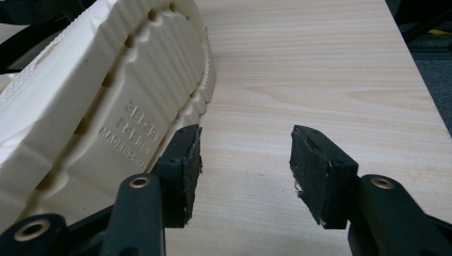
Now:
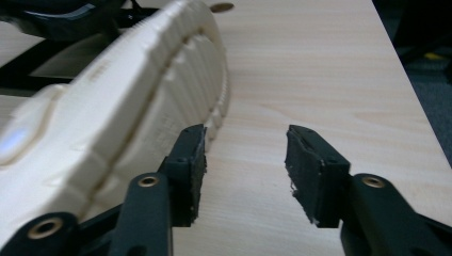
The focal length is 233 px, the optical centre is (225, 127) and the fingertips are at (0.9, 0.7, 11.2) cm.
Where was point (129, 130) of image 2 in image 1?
[82, 121]
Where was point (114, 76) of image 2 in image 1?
[59, 58]
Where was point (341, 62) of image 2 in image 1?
[336, 38]
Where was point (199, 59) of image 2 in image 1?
[171, 38]
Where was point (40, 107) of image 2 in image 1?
out of view
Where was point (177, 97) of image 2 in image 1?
[144, 82]
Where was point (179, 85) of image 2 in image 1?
[146, 68]
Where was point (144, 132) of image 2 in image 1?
[102, 123]
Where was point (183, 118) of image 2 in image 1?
[155, 106]
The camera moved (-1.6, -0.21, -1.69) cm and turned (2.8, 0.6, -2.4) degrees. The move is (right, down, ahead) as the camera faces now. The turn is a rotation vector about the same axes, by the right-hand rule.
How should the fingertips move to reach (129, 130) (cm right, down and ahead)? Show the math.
Match in image 1: (82, 121)
Lens distortion: small
Corrected for the turn = (82, 121) rotated by (-2.8, -0.6, 2.4) degrees = (79, 126)
Shift in x = 79 - 129 = -50 px
Pixels from centre = 79 - 225 = -146 px
Depth = (focal length · move right - pixels from centre · move ahead) / shift = (233 · (-1.6) - (-146) · (-1.69)) / (-50) = (-372.8 - 246.74) / (-50) = -619.54 / (-50) = 12.4 cm
Right of the camera = (x - centre x) · depth / focal length = (129 - 225) · 12.4 / 233 = -5.1 cm
Down from the camera = (y - centre y) · depth / focal length = (130 - 127) · 12.4 / 233 = 0.2 cm
Offset = (right, down, depth) - fingertips = (-5.1, 0.2, 12.4) - (0.9, 0.7, 11.2) = (-6.0, -0.5, 1.2) cm
Between the fingers? no
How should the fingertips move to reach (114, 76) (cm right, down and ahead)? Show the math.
Match in image 1: (59, 58)
Lens distortion: small
Corrected for the turn = (59, 58) rotated by (-2.8, -0.6, 2.4) degrees = (60, 63)
Shift in x = 60 - 114 = -54 px
Pixels from centre = 60 - 225 = -165 px
Depth = (focal length · move right - pixels from centre · move ahead) / shift = (233 · (-1.6) - (-165) · (-1.69)) / (-54) = (-372.8 - 278.85) / (-54) = -651.65 / (-54) = 12.1 cm
Right of the camera = (x - centre x) · depth / focal length = (114 - 225) · 12.1 / 233 = -5.8 cm
Down from the camera = (y - centre y) · depth / focal length = (76 - 127) · 12.1 / 233 = -2.6 cm
Offset = (right, down, depth) - fingertips = (-5.8, -2.6, 12.1) - (0.9, 0.7, 11.2) = (-6.7, -3.3, 0.9) cm
Between the fingers? no
